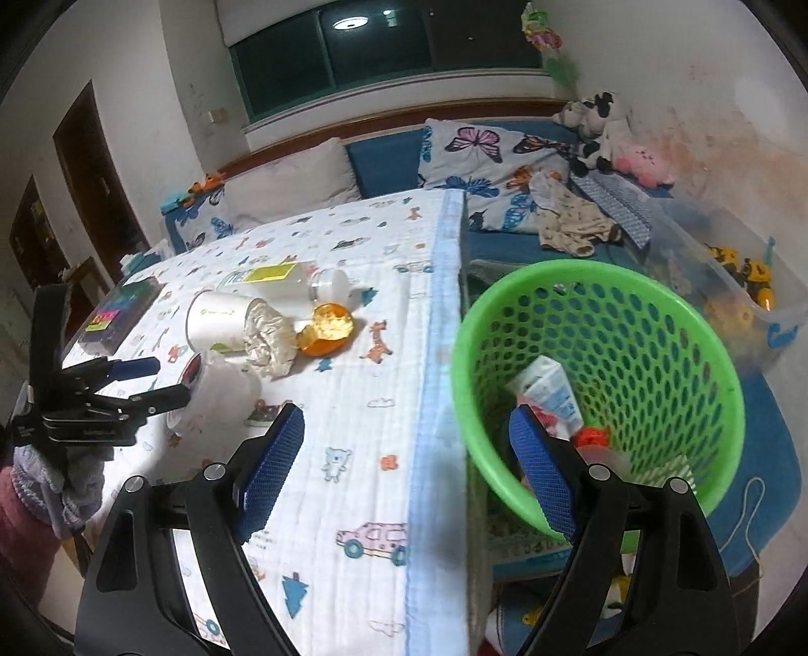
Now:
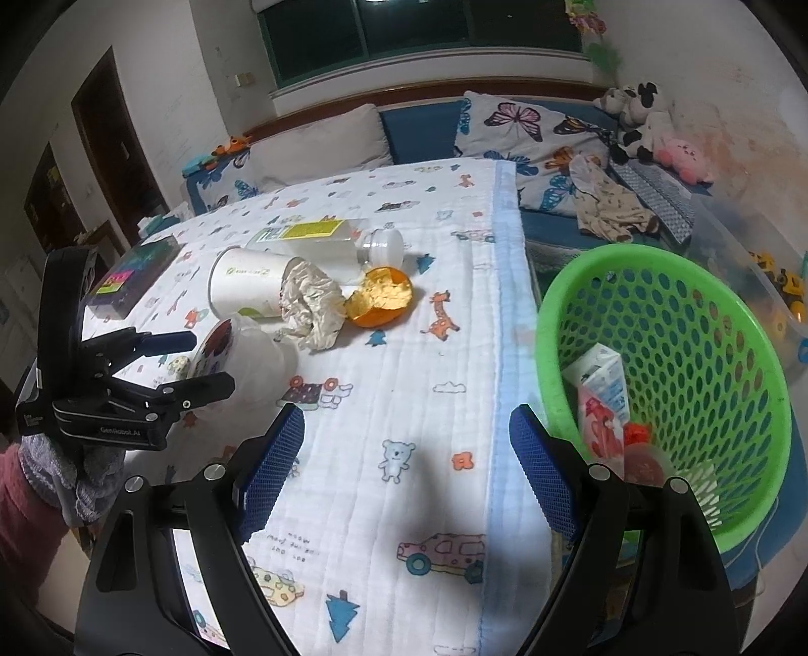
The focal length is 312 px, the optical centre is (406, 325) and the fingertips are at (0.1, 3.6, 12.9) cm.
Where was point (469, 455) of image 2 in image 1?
[394, 458]
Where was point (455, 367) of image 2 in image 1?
[386, 385]
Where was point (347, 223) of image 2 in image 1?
[299, 266]
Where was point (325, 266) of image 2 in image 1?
[281, 304]
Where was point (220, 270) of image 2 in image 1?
[195, 311]
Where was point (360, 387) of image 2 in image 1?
[310, 406]
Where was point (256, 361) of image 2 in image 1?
[225, 389]
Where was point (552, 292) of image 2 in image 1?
[472, 312]
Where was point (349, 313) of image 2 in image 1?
[300, 344]
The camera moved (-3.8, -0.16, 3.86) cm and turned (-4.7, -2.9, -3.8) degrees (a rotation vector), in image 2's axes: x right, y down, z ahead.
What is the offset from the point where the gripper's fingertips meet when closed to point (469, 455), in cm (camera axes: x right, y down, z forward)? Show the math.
Match in image 1: (394, 458)
Lens distortion: too large to triangulate
Estimated depth ≈ 16.0 cm
Right of the camera ≈ 3.5 cm
Down from the camera ≈ 7.2 cm
Offset = (right, down, depth) - fingertips = (3.5, 7.2, 16.0) - (0.1, 3.6, 12.9) = (3.4, 3.6, 3.1) cm
Would the fingertips close on that exact spot? no
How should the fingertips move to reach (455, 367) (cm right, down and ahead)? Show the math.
Match in image 1: (386, 385)
Lens distortion: small
With the camera's turn undone = (386, 385) rotated by (4.7, 2.9, 3.8) degrees = (399, 358)
Parallax in x = 399 - 455 = -56 px
Pixels from centre = 399 - 406 = -7 px
Depth = (focal length × move right - pixels from centre × move ahead) / parallax = (312 × (-3.8) - (-7) × 3.86) / (-56) = (-1185.6 - (-27.02)) / (-56) = -1158.58 / (-56) = 20.7 cm
Right of the camera = (x - centre x) × depth / focal length = (455 - 406) × 20.7 / 312 = 3.3 cm
Down from the camera = (y - centre y) × depth / focal length = (367 - 325) × 20.7 / 312 = 2.8 cm
Offset = (right, down, depth) - fingertips = (3.3, 2.8, 20.7) - (0.1, 3.6, 12.9) = (3.2, -0.8, 7.8) cm
Would the fingertips close on that exact spot? no
